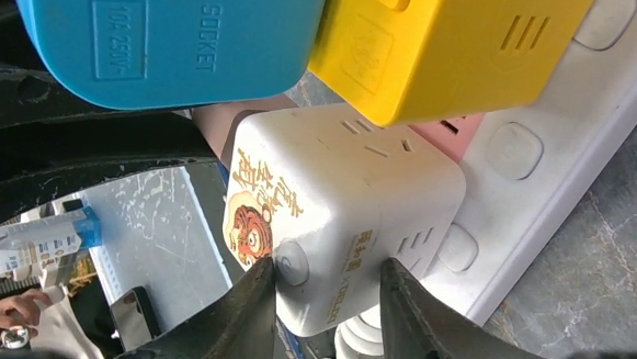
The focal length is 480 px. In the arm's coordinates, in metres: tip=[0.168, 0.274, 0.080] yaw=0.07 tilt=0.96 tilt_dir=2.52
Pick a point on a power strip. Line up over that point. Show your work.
Power strip: at (541, 146)
Spot straight below the gripper: (329, 266)
Error right in the image ≈ 0.041 m
Error up in the image ≈ 0.038 m
Image right, in the arm's axes = (cos(yaw), sin(yaw)) = (cos(0.07), sin(0.07)) = (0.998, 0.070)
Image up, in the arm's axes = (-sin(yaw), cos(yaw)) = (-0.070, 0.998)
Move = error right × image right + error up × image up = 0.041 × (0.998, 0.070) + 0.038 × (-0.070, 0.998) = (0.038, 0.041) m
Goal = tip + move = (0.168, 0.274) + (0.038, 0.041) = (0.206, 0.315) m
Length of the move = √(0.038² + 0.041²) = 0.056 m
Lined up before moving (within 0.02 m)? 0.056 ≥ 0.02, so no
